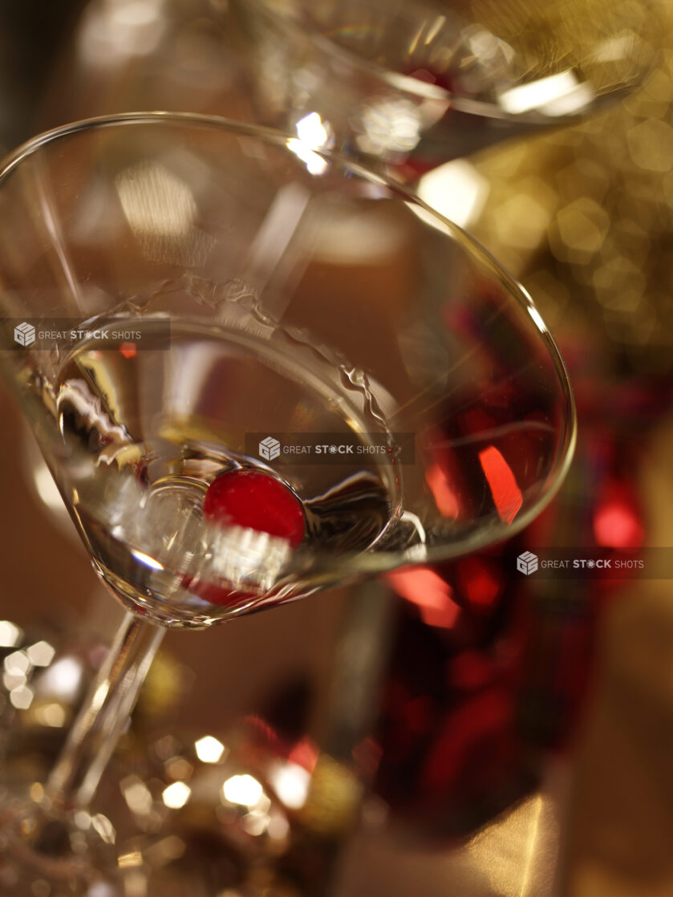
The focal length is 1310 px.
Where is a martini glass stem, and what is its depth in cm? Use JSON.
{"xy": [104, 715], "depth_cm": 26.0}
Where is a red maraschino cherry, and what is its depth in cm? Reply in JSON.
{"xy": [249, 513], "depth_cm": 22.0}
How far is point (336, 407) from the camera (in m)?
0.248
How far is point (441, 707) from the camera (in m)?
0.296
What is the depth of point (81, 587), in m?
0.305
